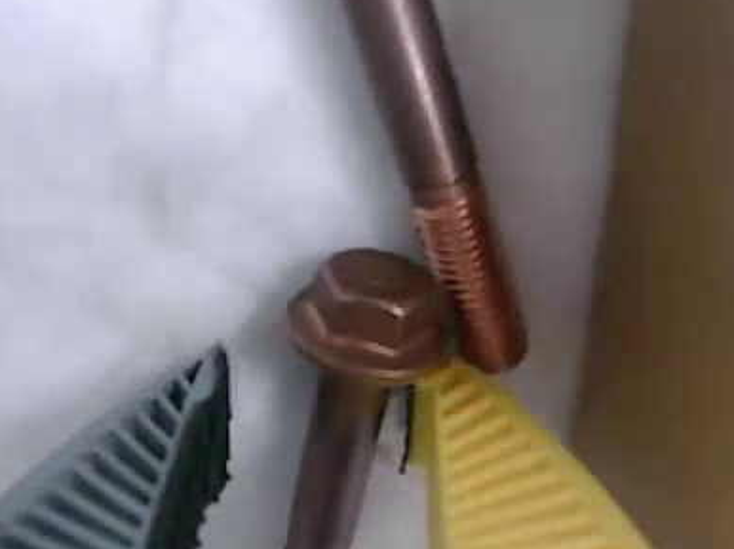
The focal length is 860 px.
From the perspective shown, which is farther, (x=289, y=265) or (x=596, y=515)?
(x=289, y=265)

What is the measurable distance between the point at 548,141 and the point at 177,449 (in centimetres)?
6.5

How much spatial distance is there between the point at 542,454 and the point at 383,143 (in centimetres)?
4.6

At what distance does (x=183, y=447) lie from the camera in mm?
106

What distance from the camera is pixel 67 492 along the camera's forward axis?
9.6 centimetres

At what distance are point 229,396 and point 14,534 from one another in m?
0.04

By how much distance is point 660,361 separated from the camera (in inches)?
4.27

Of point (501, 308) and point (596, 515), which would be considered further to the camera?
point (501, 308)

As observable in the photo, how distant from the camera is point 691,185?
0.325ft

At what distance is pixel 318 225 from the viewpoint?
0.12 meters

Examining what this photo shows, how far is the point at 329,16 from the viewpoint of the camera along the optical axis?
0.370 ft

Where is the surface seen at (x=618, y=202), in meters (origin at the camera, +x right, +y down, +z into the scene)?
(0.034, -0.010, 0.119)

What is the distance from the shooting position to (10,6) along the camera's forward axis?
10.9cm

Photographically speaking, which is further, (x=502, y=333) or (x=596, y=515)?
(x=502, y=333)

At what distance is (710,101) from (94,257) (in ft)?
0.27

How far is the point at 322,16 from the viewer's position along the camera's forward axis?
0.369 ft

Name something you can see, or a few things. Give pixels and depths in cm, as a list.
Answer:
- long bolt [392,61]: 10.6 cm

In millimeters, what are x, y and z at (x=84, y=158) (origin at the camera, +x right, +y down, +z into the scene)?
(-39, -16, 116)
